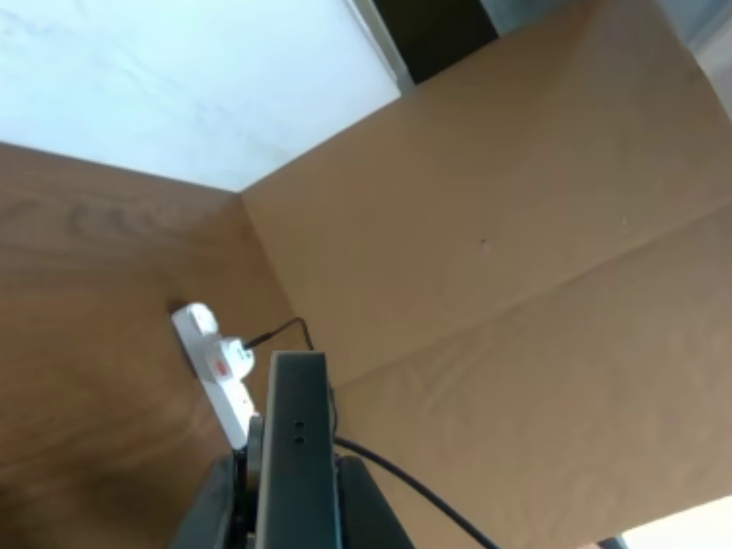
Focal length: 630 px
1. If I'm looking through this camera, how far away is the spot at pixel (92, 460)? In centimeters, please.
52.5
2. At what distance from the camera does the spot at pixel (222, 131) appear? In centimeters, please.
87.5
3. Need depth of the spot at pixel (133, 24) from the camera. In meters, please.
0.529
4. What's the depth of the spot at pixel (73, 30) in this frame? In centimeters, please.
49.7
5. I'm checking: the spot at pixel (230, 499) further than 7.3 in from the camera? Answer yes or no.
No
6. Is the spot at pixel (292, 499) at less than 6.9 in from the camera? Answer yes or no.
Yes
